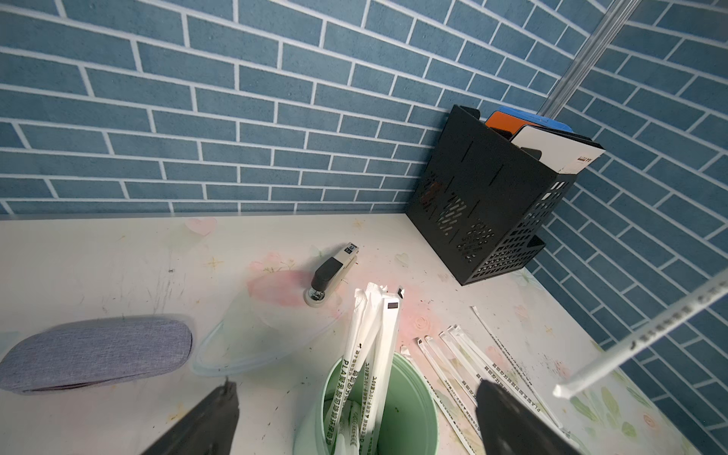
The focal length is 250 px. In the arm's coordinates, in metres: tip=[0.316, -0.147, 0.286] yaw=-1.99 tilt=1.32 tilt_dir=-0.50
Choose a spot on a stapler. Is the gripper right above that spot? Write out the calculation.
Stapler: pixel (333, 271)
Where the gripper would land: below the image
Gap right in the image ≈ 0.028 m
Gap up in the image ≈ 0.250 m
Image right, in the arm's axes = (cos(yaw), sin(yaw)) = (cos(-1.99), sin(-1.99)) = (-0.407, -0.913)
Image up, in the arm's axes = (-sin(yaw), cos(yaw)) = (0.913, -0.407)
Move = gap right × image right + gap up × image up = 0.028 × (-0.407, -0.913) + 0.250 × (0.913, -0.407) = (0.217, -0.127) m
Target = tip + move = (0.316, -0.147) + (0.217, -0.127) = (0.533, -0.274) m
Distance to move = √(0.217² + (-0.127)²) = 0.251 m
Lined up (within 0.02 m)? 0.251 ≥ 0.02, so no
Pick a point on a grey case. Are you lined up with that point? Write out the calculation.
Grey case: pixel (94, 354)
Where the gripper would land: below the image
Gap right in the image ≈ -0.222 m
Gap up in the image ≈ 0.094 m
Image right, in the arm's axes = (cos(yaw), sin(yaw)) = (cos(-1.99), sin(-1.99)) = (-0.407, -0.913)
Image up, in the arm's axes = (-sin(yaw), cos(yaw)) = (0.913, -0.407)
Move = gap right × image right + gap up × image up = -0.222 × (-0.407, -0.913) + 0.094 × (0.913, -0.407) = (0.176, 0.164) m
Target = tip + move = (0.316, -0.147) + (0.176, 0.164) = (0.492, 0.017) m
Distance to move = √(0.176² + 0.164²) = 0.241 m
Lined up (within 0.02 m)? 0.241 ≥ 0.02, so no
